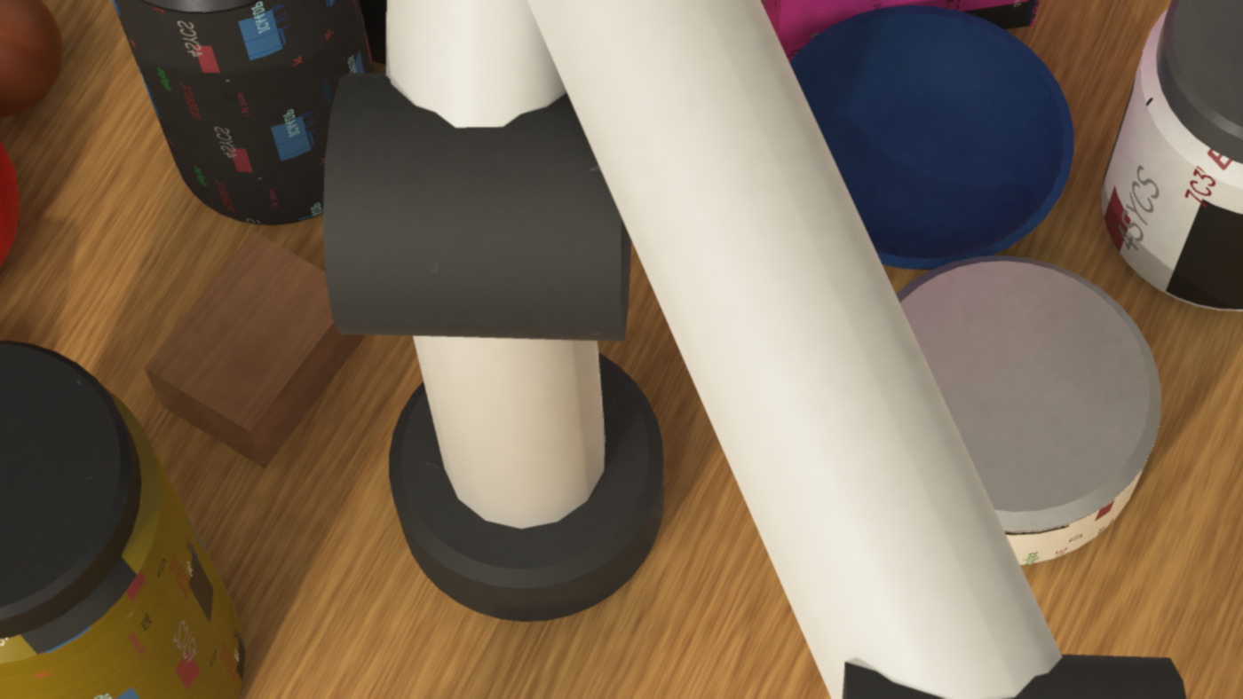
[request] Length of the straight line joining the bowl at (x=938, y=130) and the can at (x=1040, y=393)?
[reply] Somewhere around 11.0 cm.
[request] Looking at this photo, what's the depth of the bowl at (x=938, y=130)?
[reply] Close to 71.4 cm.
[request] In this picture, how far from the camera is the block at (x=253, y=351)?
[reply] About 66.1 cm.
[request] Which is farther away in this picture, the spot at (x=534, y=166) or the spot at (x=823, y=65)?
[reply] The spot at (x=823, y=65) is more distant.
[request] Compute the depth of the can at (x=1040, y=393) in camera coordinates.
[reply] 64.0 cm.
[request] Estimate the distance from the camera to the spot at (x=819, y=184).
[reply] Close to 45.5 cm.
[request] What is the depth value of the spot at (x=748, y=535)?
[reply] I'd say 66.2 cm.
